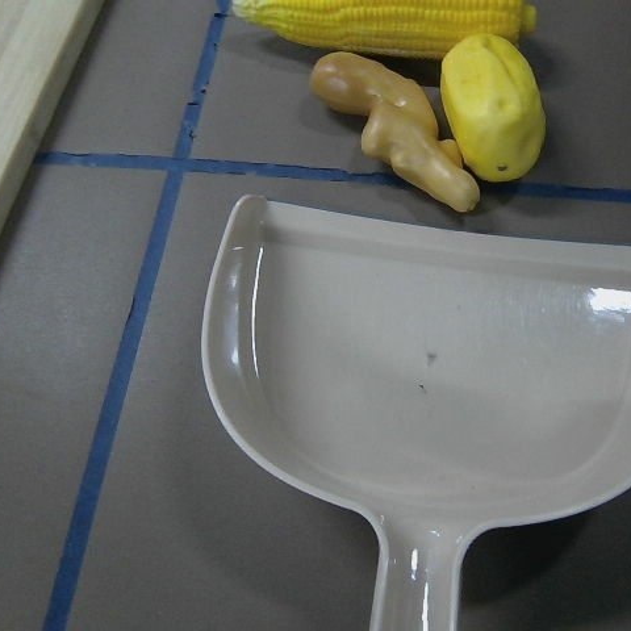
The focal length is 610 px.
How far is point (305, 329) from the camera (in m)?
0.323
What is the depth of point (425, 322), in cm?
32.6
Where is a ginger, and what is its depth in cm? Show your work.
Position in the image: (355, 84)
Opposite edges: (370, 155), (430, 105)
Size in pixels = sqrt((430 - 370)^2 + (155 - 105)^2) = 78 px
Real size ≈ 4.8 cm
Depth = focal length * real size / size in pixels = 610 * 4.8 / 78 = 37.5 cm
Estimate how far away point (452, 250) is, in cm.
34.3
